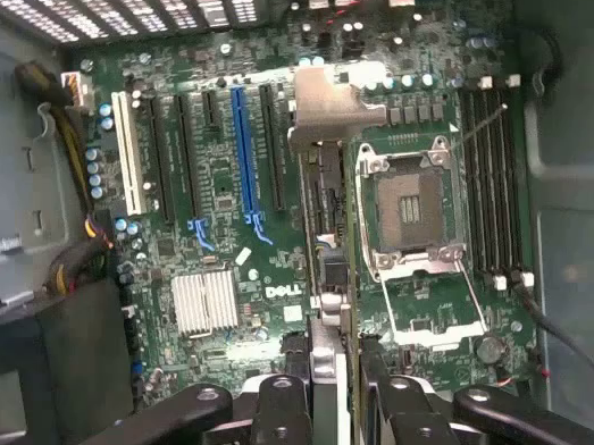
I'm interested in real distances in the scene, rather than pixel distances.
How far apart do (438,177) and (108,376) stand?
261 millimetres

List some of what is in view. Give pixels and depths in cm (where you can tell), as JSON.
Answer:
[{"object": "CPU socket", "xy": [408, 204], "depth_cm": 32.9}, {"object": "gpu", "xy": [326, 210]}]

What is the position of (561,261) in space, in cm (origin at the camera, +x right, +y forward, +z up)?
(18.1, 30.1, -2.7)

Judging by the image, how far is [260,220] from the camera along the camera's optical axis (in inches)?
12.90

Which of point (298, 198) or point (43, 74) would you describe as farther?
point (298, 198)

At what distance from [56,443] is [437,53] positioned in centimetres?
33.6

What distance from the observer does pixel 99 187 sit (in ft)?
1.054

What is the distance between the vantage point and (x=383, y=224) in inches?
12.95

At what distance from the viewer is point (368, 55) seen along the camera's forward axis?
0.321 metres

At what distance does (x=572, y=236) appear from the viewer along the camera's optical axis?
286mm

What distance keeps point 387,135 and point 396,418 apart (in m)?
0.261

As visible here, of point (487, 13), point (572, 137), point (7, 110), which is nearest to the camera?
point (7, 110)

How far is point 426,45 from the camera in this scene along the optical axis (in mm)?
321

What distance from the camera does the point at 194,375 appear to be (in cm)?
34.0

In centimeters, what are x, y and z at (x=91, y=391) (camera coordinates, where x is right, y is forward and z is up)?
(-11.9, 25.9, -9.7)

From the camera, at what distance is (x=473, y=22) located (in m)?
0.320

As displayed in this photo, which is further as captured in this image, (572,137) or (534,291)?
(534,291)

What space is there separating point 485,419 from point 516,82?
0.276 metres
